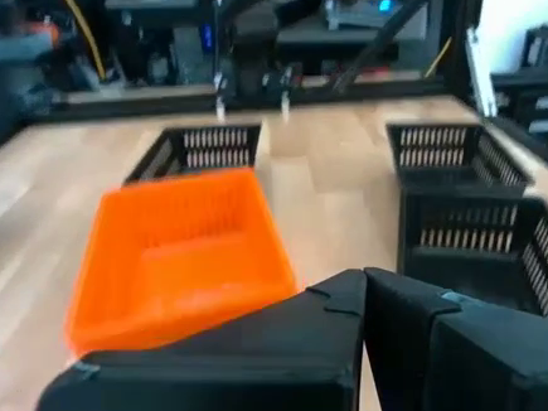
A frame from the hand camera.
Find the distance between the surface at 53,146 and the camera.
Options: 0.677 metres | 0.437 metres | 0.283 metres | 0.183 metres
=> 0.677 metres
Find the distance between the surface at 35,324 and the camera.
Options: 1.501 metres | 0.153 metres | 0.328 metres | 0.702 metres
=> 0.328 metres
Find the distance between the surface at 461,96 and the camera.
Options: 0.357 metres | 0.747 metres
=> 0.747 metres
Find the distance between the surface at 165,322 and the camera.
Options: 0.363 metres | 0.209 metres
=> 0.209 metres
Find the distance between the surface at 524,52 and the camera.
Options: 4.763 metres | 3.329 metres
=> 3.329 metres
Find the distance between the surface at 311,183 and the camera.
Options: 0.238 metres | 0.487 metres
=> 0.487 metres
